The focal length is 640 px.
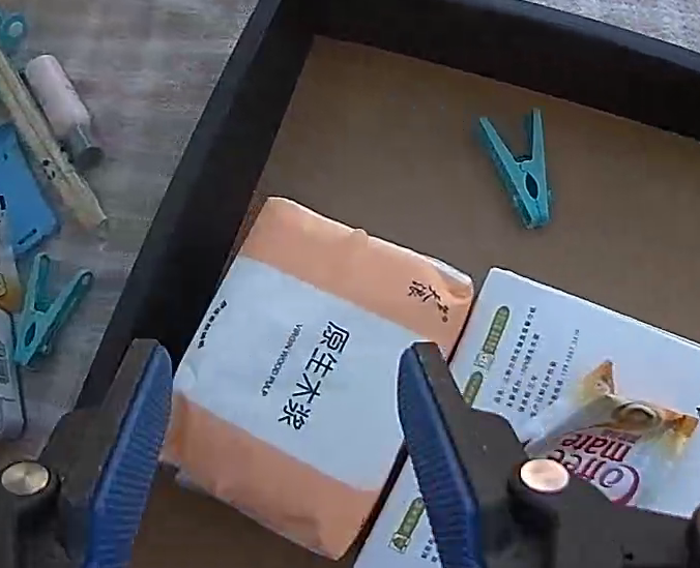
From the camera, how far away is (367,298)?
0.215m

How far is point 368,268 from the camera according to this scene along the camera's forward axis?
0.720 ft

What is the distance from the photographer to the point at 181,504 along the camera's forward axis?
0.250 m

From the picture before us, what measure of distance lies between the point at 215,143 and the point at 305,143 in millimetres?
54

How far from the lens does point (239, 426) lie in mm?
208

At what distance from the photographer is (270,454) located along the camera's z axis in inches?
8.09

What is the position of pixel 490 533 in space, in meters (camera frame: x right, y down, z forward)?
(0.018, 0.031, 0.074)

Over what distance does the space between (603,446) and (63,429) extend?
0.180 metres

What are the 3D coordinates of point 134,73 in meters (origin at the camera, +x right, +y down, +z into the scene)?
(-0.113, -0.109, 0.307)

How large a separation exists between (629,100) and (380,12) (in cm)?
12.2

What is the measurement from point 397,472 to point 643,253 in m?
0.143

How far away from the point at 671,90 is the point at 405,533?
0.210m

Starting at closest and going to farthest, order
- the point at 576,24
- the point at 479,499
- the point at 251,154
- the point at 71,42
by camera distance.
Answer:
the point at 479,499
the point at 576,24
the point at 251,154
the point at 71,42

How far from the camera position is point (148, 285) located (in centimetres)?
22.9

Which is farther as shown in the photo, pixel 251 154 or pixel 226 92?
pixel 251 154

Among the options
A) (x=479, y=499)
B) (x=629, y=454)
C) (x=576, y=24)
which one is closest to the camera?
(x=479, y=499)

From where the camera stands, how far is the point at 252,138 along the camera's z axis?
269mm

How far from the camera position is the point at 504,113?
0.924 ft

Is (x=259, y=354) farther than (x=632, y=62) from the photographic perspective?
No

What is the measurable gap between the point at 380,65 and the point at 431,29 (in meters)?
0.035

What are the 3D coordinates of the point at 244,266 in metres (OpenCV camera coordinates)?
(-0.038, -0.006, 0.227)

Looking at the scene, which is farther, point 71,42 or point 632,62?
point 71,42

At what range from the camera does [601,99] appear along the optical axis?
27.0 centimetres
